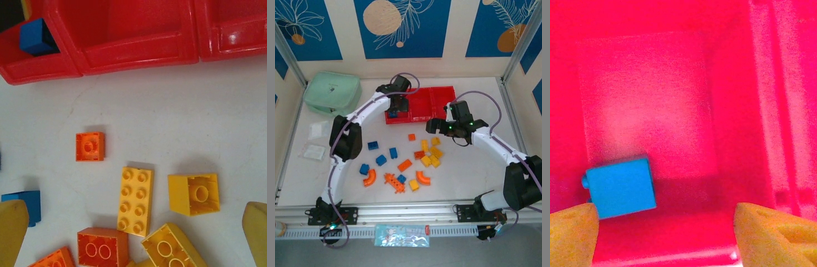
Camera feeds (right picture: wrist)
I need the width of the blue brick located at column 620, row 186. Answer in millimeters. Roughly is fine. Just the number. 39
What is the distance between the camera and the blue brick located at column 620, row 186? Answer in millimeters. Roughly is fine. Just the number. 134
